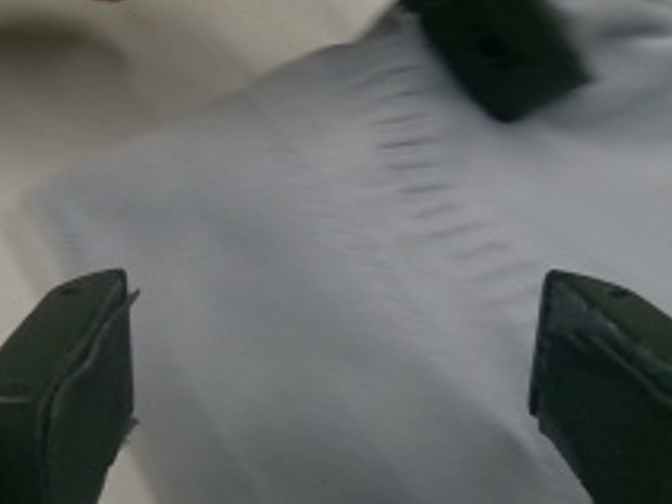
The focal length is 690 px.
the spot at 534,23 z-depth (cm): 16.0
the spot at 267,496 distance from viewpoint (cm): 12.6
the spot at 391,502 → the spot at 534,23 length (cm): 10.9
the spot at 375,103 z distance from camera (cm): 18.0
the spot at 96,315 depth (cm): 8.2
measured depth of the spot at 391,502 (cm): 11.6
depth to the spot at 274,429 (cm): 13.8
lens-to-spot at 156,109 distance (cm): 19.7
